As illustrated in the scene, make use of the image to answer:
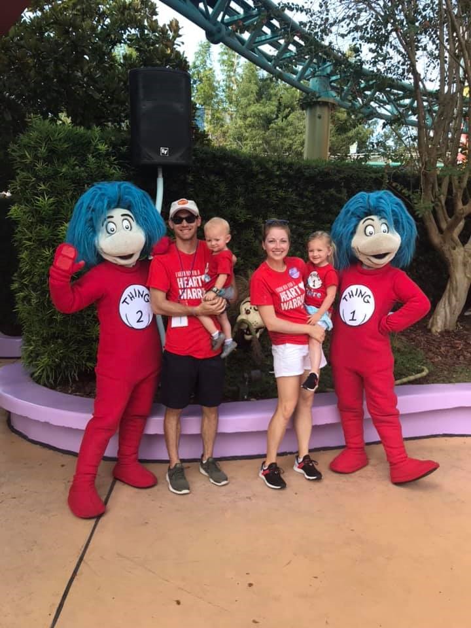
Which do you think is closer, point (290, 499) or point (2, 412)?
point (290, 499)

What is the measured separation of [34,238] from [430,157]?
348 centimetres

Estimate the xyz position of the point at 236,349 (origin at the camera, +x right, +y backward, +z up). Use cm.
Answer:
(1, -425, -30)

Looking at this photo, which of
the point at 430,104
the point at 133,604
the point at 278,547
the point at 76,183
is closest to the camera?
the point at 133,604

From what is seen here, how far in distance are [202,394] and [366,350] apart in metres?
0.99

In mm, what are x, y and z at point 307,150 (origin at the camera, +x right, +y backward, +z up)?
(2266, -16000, 5162)

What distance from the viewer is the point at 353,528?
8.44 ft

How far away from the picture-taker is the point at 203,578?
2219mm

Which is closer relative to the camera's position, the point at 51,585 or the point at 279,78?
the point at 51,585

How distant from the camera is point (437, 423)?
358cm

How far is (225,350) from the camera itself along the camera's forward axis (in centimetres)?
286

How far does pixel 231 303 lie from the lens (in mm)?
3045

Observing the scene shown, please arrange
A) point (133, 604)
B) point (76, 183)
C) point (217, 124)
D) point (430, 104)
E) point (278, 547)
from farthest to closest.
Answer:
point (217, 124) > point (430, 104) > point (76, 183) > point (278, 547) > point (133, 604)

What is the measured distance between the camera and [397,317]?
2.86 m

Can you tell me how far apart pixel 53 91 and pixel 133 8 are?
1486 mm

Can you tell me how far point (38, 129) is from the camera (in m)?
3.49

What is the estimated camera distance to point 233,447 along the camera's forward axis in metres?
3.28

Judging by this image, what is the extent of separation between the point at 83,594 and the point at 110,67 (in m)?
5.36

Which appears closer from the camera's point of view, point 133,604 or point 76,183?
point 133,604

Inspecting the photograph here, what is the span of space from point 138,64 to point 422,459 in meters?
5.24

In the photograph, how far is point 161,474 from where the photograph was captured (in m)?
3.09

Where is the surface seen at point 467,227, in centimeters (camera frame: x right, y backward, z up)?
(273, -595, 102)

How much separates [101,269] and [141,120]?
1.33 m
